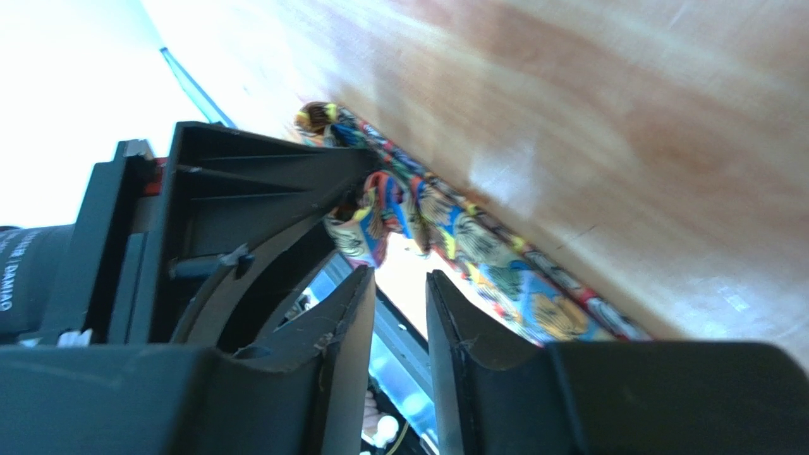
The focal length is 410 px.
Is the fabric at <548, 307> further left than the gripper is?
Nope.
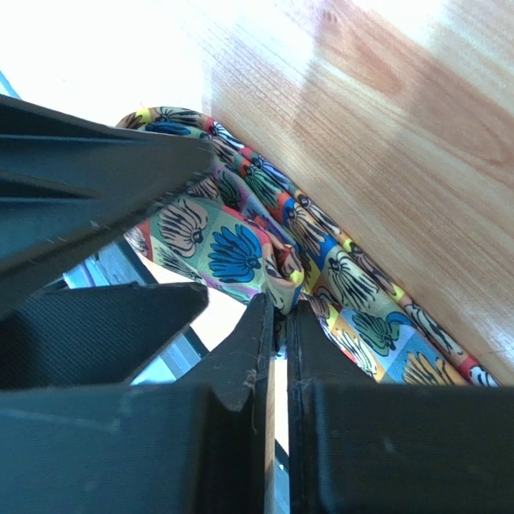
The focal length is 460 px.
Is the fabric at <245, 236> further left than the gripper is?
Yep.
